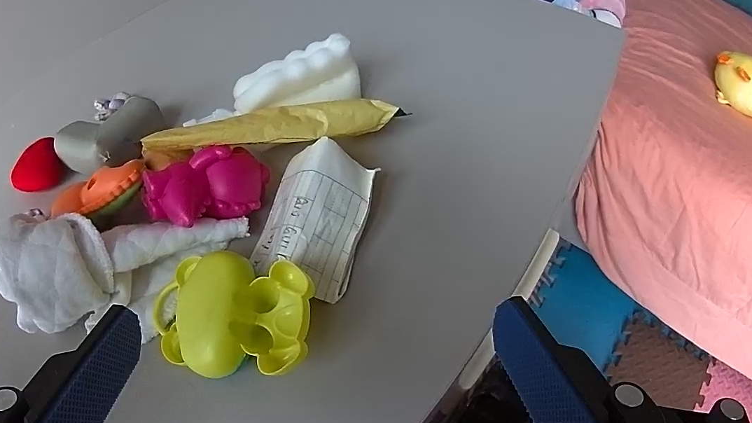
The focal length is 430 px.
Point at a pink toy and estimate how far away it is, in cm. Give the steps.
Position in the image: (220, 183)
Edges: (199, 151), (212, 218)
Size in pixels = sqrt((212 - 199)^2 + (218 - 151)^2) = 68 px
True size: about 3.4 cm
Distance = focal length * true size / size in pixels = 430 * 3.4 / 68 = 21.5 cm
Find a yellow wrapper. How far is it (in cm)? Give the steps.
Position in the image: (337, 117)
Edges: (143, 139), (396, 113)
Size in pixels = sqrt((396 - 143)^2 + (139 - 113)^2) = 254 px
True size: about 14.4 cm
Distance = focal length * true size / size in pixels = 430 * 14.4 / 254 = 24.4 cm
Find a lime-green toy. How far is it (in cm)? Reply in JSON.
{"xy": [232, 316], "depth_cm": 16.2}
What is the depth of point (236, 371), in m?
0.173
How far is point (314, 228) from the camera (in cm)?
19.3
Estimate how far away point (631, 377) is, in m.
0.713
